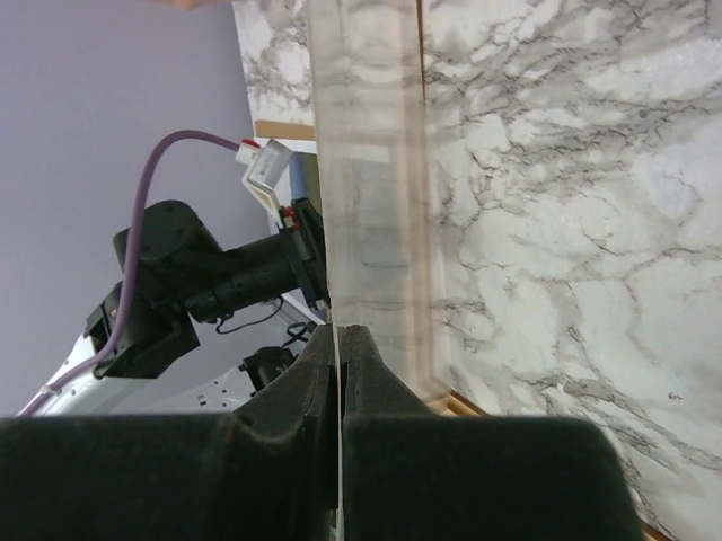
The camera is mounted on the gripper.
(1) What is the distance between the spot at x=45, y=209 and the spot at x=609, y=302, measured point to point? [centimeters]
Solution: Looks like 77 centimeters.
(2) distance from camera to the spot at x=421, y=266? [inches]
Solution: The spot at x=421, y=266 sits about 17 inches away.
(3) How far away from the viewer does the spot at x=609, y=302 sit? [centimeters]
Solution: The spot at x=609, y=302 sits about 29 centimeters away.
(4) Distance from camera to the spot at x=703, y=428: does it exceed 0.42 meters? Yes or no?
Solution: No.
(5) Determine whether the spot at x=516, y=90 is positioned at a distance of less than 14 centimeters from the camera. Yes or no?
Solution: No.
